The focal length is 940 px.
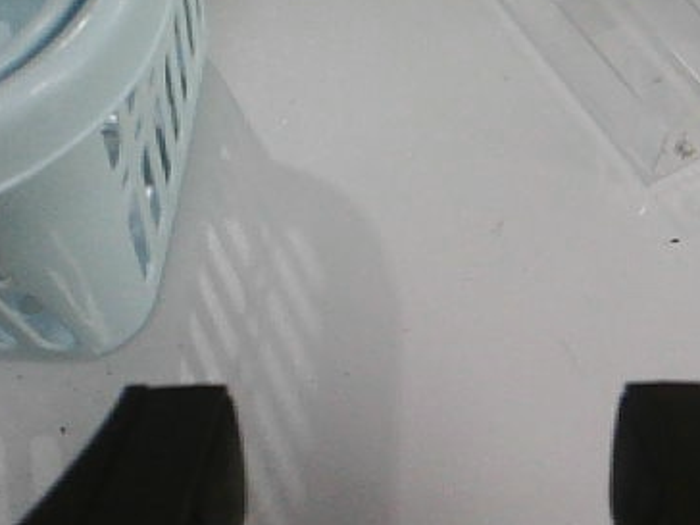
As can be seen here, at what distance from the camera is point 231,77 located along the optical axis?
419 mm

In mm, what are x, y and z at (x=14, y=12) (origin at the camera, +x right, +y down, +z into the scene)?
(-149, -111, 426)

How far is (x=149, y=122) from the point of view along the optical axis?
0.307m

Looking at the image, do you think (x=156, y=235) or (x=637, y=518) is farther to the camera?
(x=156, y=235)

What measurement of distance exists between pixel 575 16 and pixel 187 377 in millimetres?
239

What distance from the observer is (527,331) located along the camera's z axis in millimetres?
361

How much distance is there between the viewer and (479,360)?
0.356m

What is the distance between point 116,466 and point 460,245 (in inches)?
11.46

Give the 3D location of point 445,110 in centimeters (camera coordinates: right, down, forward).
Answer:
(4.2, -6.6, 40.9)

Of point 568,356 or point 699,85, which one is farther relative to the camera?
point 699,85

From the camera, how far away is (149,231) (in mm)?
331

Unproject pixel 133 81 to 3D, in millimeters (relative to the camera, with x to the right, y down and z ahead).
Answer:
(-46, -39, 205)

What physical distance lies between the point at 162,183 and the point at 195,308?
0.174 feet

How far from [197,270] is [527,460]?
14.5cm

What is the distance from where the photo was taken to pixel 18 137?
18.8 cm

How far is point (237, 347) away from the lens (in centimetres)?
36.1

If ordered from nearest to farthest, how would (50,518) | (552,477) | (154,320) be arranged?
(50,518) < (552,477) < (154,320)

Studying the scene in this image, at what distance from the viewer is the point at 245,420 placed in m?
0.349

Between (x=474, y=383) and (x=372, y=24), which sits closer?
(x=474, y=383)

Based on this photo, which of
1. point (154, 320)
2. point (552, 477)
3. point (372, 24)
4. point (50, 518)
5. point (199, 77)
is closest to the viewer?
point (50, 518)

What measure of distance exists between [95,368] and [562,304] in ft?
0.581

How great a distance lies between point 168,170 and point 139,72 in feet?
0.498

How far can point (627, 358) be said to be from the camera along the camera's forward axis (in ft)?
1.164
